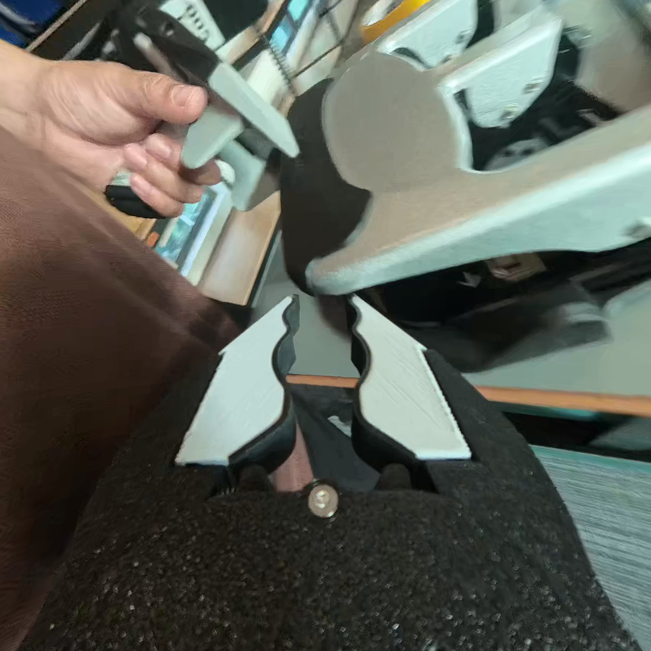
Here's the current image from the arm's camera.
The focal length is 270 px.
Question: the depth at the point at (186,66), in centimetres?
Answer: 16.1 cm

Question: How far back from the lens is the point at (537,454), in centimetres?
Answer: 70.6 cm

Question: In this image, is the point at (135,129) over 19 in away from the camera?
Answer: no

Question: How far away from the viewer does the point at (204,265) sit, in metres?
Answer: 2.052 m

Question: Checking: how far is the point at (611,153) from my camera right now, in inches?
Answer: 3.3 in

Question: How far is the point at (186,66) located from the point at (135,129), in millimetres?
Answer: 64 mm

